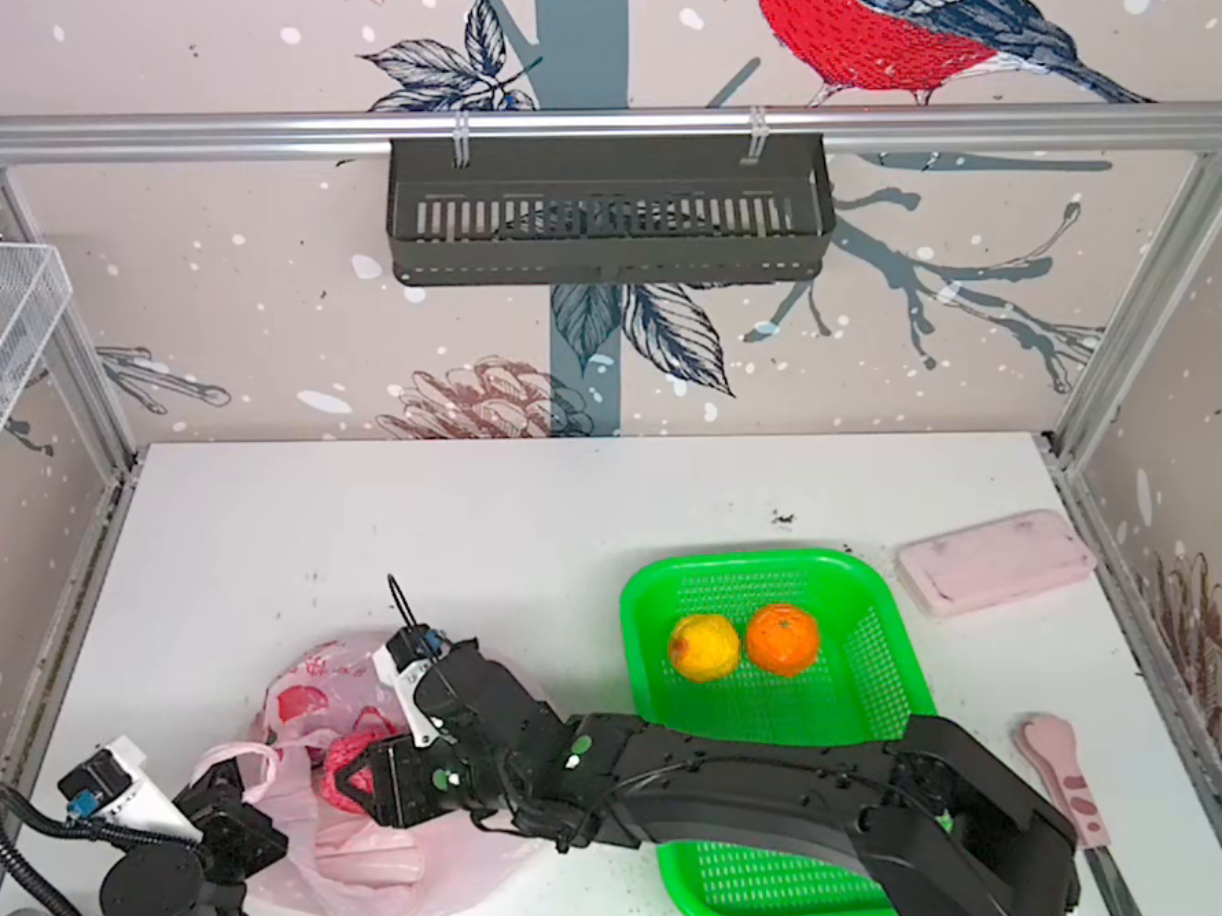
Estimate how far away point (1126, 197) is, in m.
1.059
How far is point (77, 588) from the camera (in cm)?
118.3
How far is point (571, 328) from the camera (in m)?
1.177
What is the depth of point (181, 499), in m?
1.200
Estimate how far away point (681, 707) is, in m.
0.996
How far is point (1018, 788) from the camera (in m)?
0.534
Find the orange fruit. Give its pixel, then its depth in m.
(781, 637), 0.987 m
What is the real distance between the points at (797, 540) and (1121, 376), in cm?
44.2
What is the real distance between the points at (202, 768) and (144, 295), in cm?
64.1
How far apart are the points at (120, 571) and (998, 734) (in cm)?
96.5
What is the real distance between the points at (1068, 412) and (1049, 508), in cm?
14.9
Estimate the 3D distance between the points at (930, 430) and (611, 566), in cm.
47.1
